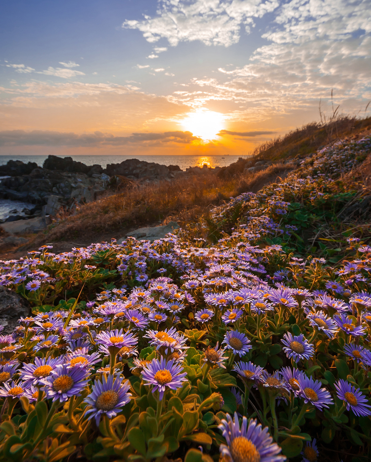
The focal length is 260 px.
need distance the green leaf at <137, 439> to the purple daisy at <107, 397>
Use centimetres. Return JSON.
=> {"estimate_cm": 4}
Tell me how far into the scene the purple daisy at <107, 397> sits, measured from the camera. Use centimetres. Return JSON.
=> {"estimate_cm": 20}
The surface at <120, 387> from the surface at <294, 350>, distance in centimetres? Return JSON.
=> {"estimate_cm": 17}
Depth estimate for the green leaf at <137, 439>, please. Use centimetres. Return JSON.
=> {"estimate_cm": 19}
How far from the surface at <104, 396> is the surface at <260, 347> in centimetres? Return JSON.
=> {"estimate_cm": 16}
